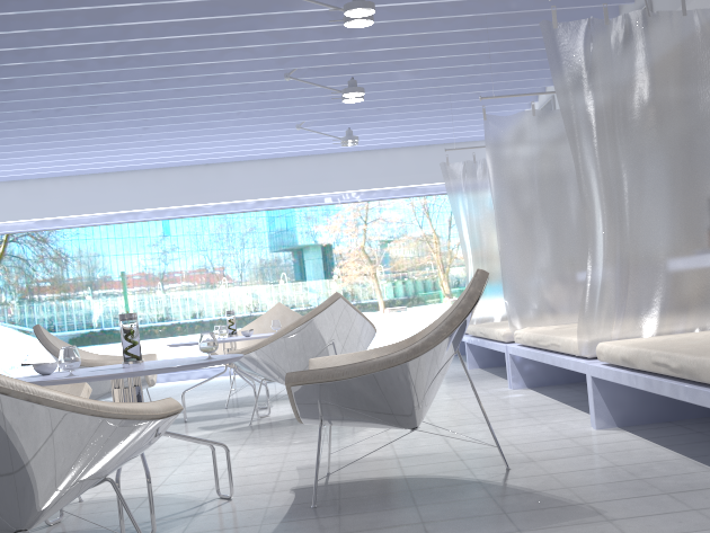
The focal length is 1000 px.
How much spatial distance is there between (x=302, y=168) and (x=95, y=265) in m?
3.44

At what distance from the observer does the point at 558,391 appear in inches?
244

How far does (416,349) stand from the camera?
130 inches

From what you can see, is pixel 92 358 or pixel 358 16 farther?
pixel 92 358

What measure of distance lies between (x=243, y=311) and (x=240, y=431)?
757cm

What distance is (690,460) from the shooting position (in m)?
3.44

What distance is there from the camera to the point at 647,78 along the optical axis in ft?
14.7

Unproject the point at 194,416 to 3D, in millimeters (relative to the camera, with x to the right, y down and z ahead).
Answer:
(-1138, 1068, 7164)

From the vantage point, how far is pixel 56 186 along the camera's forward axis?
460 inches

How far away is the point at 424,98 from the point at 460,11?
2800 millimetres

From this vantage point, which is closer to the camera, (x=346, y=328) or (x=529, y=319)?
(x=346, y=328)

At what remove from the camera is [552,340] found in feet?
17.4

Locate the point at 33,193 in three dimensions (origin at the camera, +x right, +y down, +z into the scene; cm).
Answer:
(-361, -81, 1168)

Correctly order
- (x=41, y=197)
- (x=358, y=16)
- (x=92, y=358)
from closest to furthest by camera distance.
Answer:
(x=358, y=16)
(x=92, y=358)
(x=41, y=197)

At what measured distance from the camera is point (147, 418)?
2508 mm

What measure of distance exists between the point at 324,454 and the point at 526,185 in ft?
9.47

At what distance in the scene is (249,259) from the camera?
44.2 feet

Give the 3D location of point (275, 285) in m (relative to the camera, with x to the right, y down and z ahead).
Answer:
(-1.05, 0.26, 13.46)

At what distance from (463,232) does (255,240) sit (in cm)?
506

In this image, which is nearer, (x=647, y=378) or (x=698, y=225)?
(x=647, y=378)

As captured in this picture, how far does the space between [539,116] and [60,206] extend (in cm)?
672

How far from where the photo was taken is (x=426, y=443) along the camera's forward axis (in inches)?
180

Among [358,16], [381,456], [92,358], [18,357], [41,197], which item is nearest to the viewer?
[381,456]
